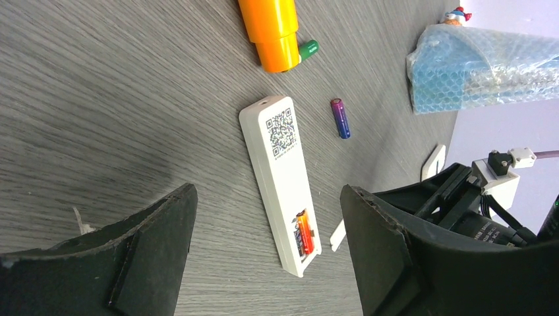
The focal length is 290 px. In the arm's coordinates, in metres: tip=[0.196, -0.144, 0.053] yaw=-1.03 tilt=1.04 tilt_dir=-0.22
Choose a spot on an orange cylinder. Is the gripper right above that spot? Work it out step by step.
Orange cylinder: pixel (268, 14)
Where the gripper would land: (215, 178)
Offset right in the image ~ 0.020 m
Offset up in the image ~ 0.096 m
Image right, in the arm's axes = (cos(yaw), sin(yaw)) = (cos(-1.03), sin(-1.03)) = (0.515, -0.857)
Image up, in the arm's axes = (-sin(yaw), cos(yaw)) = (0.857, 0.515)
Move = offset right * image right + offset up * image up = 0.020 * (0.515, -0.857) + 0.096 * (0.857, 0.515) = (0.093, 0.032) m
New position = tip + move = (0.196, -0.144) + (0.093, 0.032) = (0.289, -0.112) m
Length of the move = sqrt(0.093**2 + 0.032**2) = 0.098 m
Lined up (within 0.02 m)? 0.098 >= 0.02, so no
